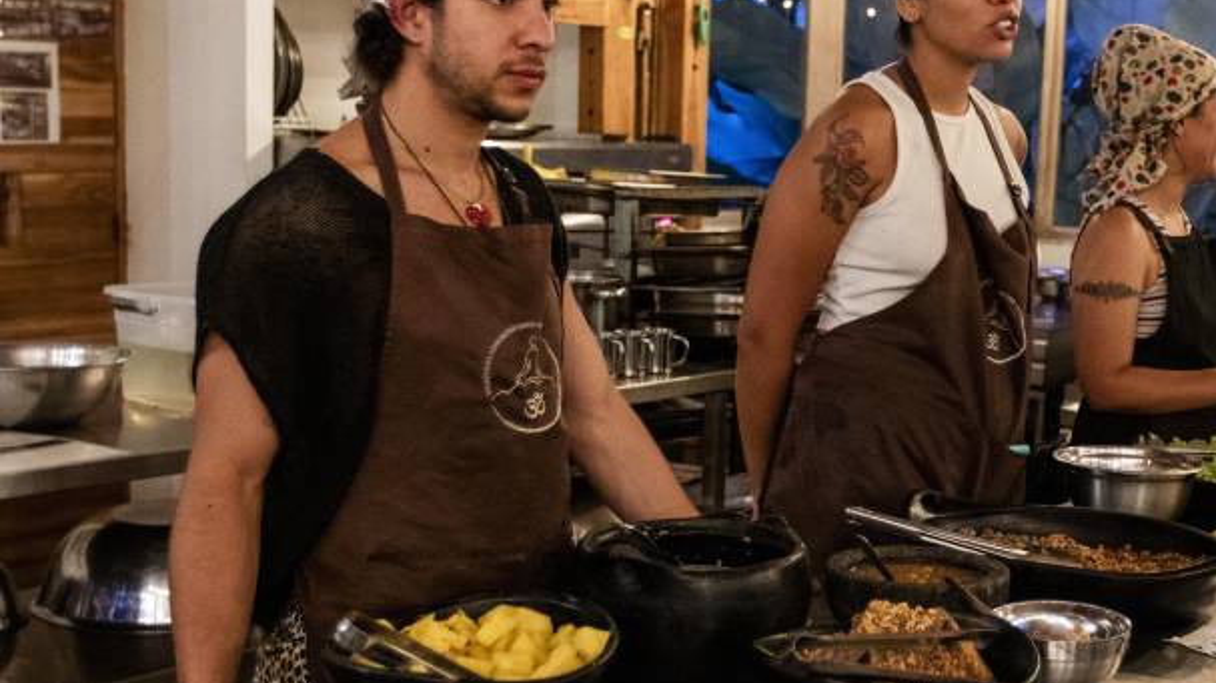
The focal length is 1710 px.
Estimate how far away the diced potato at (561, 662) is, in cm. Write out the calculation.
Edge pixels: (532, 659), (587, 659)
Physical span ≈ 5.3 cm
Span in pixels = 587 − 532 = 55 px
Depth = focal length × physical span ÷ span in pixels = 1710 × 5.3 ÷ 55 = 164.8 cm
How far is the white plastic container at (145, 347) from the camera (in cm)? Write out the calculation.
Edge pixels: (149, 283), (150, 408)
Physical span ≈ 31.5 cm
Span in pixels = √((150 − 149)² + (408 − 283)²) = 125 px
Depth = focal length × physical span ÷ span in pixels = 1710 × 31.5 ÷ 125 = 430.9 cm
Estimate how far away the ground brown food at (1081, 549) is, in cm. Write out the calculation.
Edge pixels: (959, 531), (1191, 567)
Physical span ≈ 31.5 cm
Span in pixels = √((1191 − 959)² + (567 − 531)²) = 235 px
Depth = focal length × physical span ÷ span in pixels = 1710 × 31.5 ÷ 235 = 229.2 cm
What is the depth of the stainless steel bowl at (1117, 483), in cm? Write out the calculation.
Edge pixels: (1051, 455), (1196, 478)
Physical span ≈ 22.8 cm
Span in pixels = √((1196 − 1051)² + (478 − 455)²) = 147 px
Depth = focal length × physical span ÷ span in pixels = 1710 × 22.8 ÷ 147 = 265.2 cm
